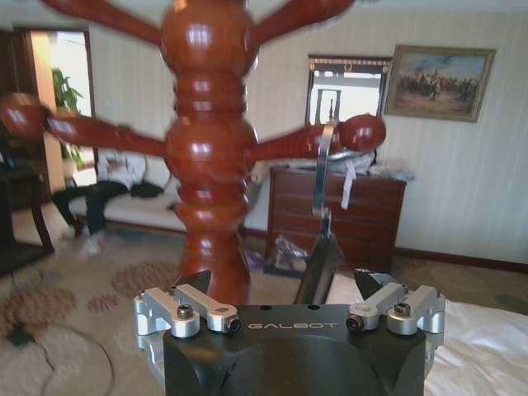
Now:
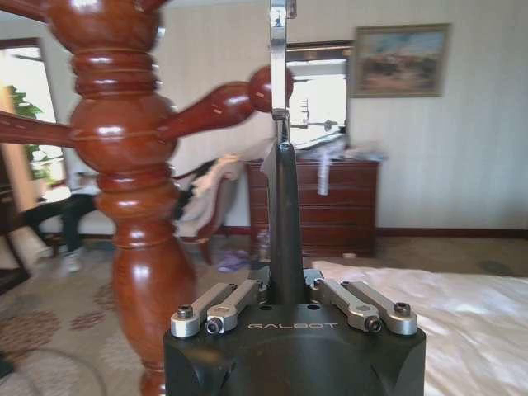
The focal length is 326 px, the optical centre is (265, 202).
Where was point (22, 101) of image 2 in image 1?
[67, 85]
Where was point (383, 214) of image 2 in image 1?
[403, 234]
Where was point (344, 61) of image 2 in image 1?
[378, 76]
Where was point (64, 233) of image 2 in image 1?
[88, 217]
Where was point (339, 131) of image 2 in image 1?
hidden
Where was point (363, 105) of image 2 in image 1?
[394, 122]
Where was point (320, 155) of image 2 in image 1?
[346, 168]
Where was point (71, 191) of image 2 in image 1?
[97, 176]
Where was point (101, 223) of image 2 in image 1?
[122, 210]
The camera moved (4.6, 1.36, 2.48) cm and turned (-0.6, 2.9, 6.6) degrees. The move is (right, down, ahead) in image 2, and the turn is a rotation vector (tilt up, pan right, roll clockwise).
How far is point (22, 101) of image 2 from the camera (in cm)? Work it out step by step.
In image 1: (67, 85)
Lens distortion: small
Without the rotation = (67, 85) rotated by (0.6, -2.9, -6.6) degrees = (30, 103)
Disparity in x = 30 - 22 = 8 px, too small to triangulate
Estimated depth ≈ 386.0 cm
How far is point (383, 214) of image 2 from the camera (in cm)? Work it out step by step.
In image 1: (403, 234)
Lens distortion: small
Without the rotation = (403, 234) rotated by (0.6, -2.9, -6.6) degrees = (386, 215)
Disparity in x = 386 - 383 = 3 px, too small to triangulate
Estimated depth ≈ 339.6 cm
